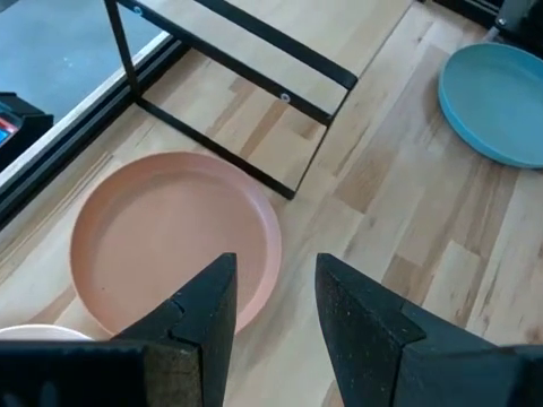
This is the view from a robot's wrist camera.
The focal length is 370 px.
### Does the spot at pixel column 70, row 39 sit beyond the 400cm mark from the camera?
No.

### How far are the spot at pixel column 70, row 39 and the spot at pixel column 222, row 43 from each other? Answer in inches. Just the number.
64.3

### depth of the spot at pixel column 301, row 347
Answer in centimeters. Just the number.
32.2

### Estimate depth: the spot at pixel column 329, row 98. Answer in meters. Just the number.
0.250

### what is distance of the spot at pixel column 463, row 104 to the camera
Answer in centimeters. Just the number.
47.4

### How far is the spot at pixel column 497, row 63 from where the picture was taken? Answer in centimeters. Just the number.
51.3

